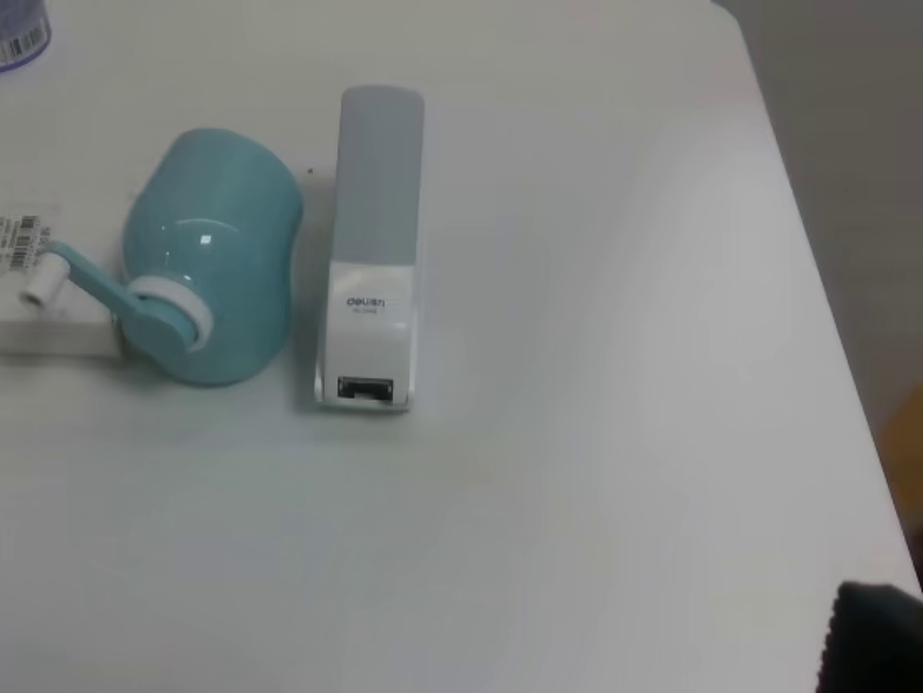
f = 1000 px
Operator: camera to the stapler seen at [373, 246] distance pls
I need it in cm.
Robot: 40.8 centimetres
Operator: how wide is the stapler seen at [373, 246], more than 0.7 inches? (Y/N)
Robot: Y
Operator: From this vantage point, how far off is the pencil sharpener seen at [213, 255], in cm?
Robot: 38.7 centimetres
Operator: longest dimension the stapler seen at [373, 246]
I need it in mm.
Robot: 143 millimetres
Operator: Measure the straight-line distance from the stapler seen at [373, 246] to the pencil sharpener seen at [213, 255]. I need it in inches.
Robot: 2.6 inches
